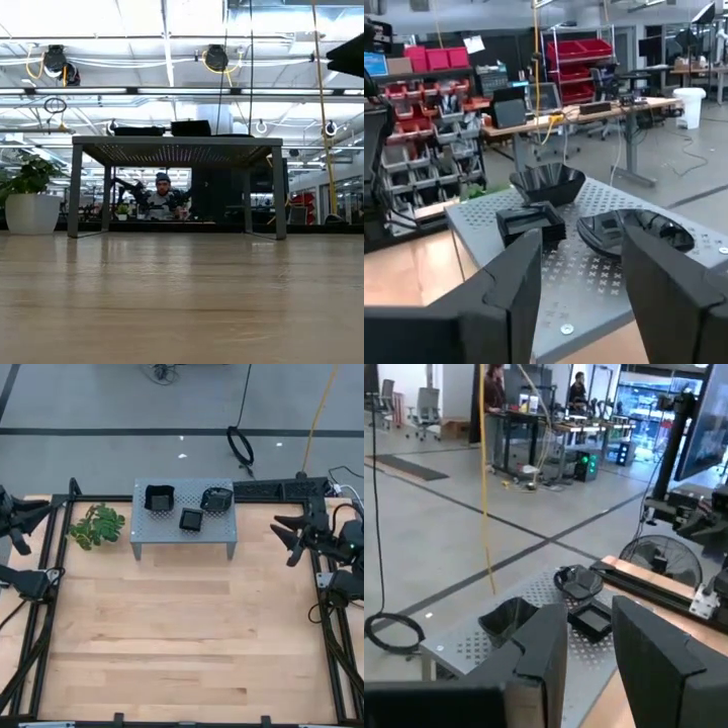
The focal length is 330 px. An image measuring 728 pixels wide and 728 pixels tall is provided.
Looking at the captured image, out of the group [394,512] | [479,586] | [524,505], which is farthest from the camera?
[524,505]

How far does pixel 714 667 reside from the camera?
0.195ft

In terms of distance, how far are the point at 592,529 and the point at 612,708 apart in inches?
121.44

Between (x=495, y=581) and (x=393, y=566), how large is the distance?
747mm

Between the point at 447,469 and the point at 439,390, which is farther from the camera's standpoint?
the point at 439,390

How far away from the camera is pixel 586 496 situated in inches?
182.87

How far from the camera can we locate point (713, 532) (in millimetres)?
603

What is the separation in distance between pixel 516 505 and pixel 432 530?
1.15 meters

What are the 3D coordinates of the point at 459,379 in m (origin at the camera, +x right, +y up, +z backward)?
(-1.557, 2.992, -5.983)

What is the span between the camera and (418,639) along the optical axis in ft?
5.46

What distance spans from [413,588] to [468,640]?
1926 millimetres

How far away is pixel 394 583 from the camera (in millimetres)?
2229

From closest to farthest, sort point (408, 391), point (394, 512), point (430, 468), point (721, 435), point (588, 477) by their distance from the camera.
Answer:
point (721, 435) < point (394, 512) < point (430, 468) < point (588, 477) < point (408, 391)

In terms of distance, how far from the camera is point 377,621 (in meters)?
1.73

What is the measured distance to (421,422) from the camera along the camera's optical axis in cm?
615.5

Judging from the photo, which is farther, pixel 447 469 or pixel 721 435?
pixel 447 469

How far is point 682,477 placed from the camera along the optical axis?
1.20m

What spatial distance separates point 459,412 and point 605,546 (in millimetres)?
4453

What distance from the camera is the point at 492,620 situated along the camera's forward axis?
0.46 m

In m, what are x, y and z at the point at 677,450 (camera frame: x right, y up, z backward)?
(0.485, 0.353, -1.202)

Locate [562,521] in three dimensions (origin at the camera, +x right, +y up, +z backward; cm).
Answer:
(18.2, 27.0, -365.5)

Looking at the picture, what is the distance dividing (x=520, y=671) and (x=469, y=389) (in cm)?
682.1
